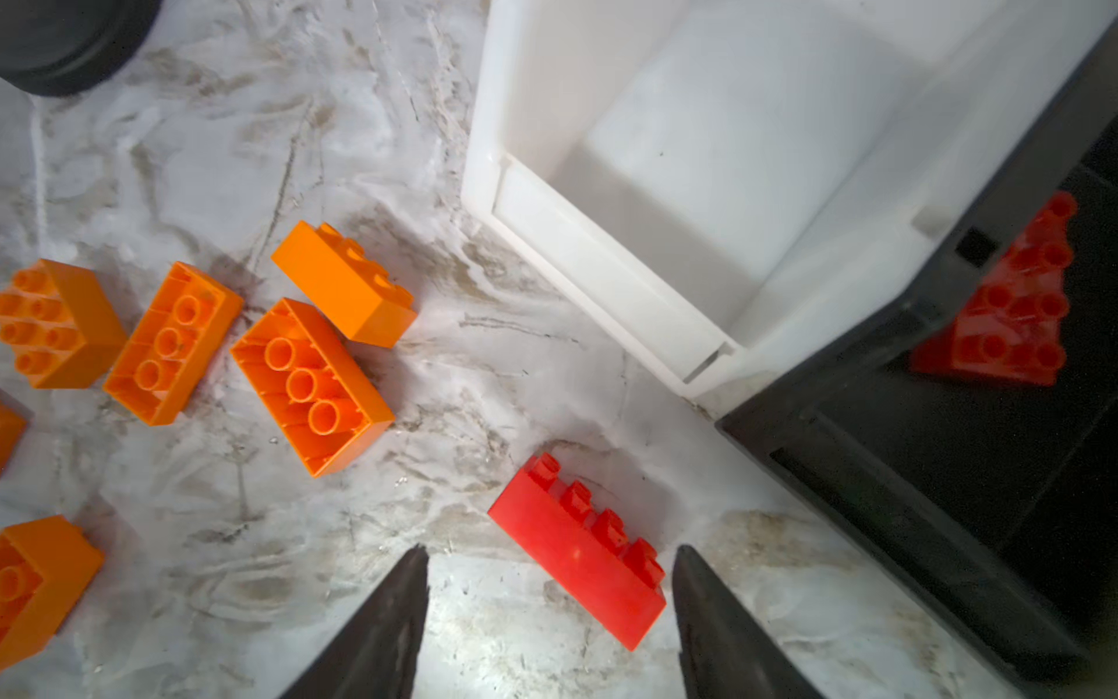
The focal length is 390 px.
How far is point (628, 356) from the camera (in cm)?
16.7
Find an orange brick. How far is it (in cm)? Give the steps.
Position in the image: (176, 338)
Edge pixels: (133, 412), (212, 279)
Apparent span = sqrt((212 - 133)**2 + (412 - 279)**2) = 155 px
Actual span ~ 6.7 cm
Distance from the camera = focal length * actual span / apparent span = 390 * 6.7 / 155 = 16.9 cm
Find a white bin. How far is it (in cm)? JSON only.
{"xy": [728, 163], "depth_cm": 16.7}
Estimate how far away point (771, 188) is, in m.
0.164
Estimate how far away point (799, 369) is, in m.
0.105
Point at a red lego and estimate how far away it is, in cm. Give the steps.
Position in the image: (576, 542)
Edge pixels: (556, 580), (618, 516)
Apparent span = sqrt((618 - 556)**2 + (580 - 516)**2) = 89 px
Actual span ~ 3.0 cm
Distance from the camera = focal length * actual span / apparent span = 390 * 3.0 / 89 = 13.1 cm
